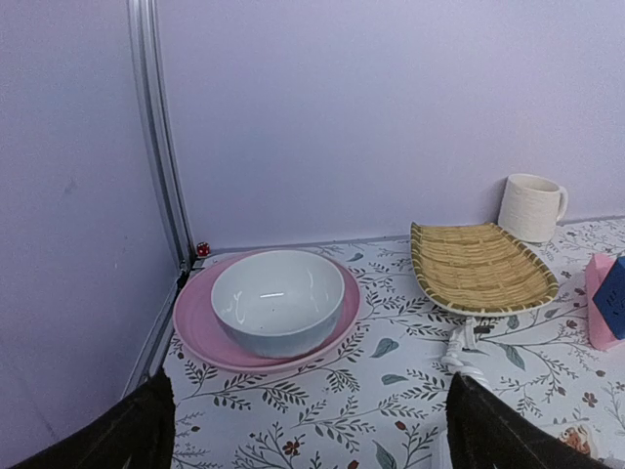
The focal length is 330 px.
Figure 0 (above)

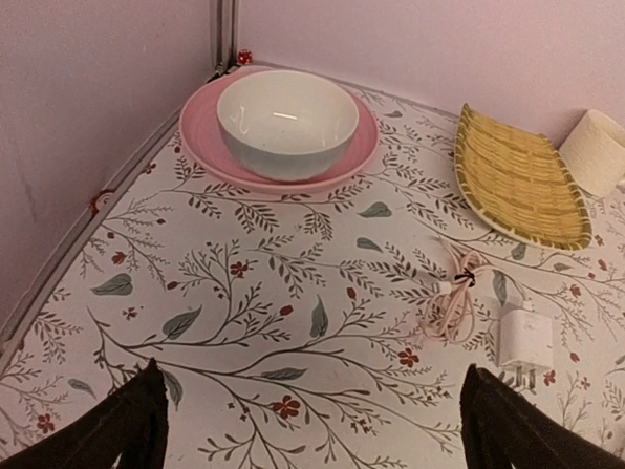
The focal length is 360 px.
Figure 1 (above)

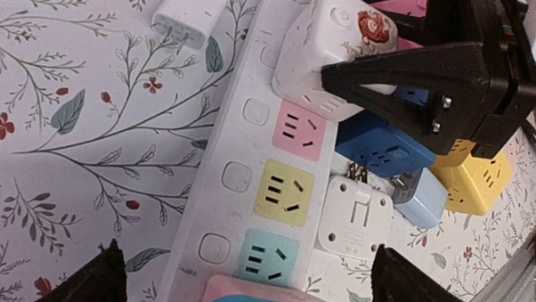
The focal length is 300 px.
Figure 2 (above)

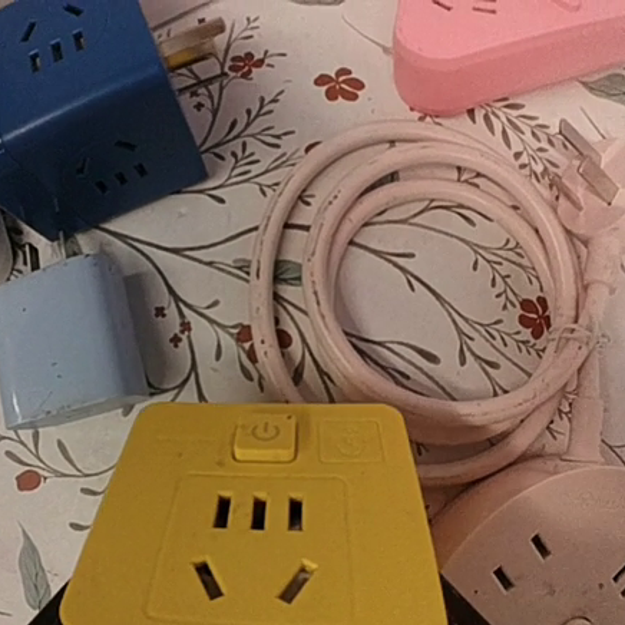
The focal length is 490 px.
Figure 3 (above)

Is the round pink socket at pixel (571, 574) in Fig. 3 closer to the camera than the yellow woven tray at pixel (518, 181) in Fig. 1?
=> Yes
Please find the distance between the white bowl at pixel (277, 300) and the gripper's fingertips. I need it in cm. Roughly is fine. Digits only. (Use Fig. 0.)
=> 23
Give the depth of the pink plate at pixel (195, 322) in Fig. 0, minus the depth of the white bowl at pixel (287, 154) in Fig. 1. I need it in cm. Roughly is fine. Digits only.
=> 7
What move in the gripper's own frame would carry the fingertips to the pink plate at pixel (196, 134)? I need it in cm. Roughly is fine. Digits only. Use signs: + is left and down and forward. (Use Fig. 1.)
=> [+11, -2, +26]
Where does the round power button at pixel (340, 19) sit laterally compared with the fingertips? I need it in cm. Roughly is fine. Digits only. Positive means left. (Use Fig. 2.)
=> -5
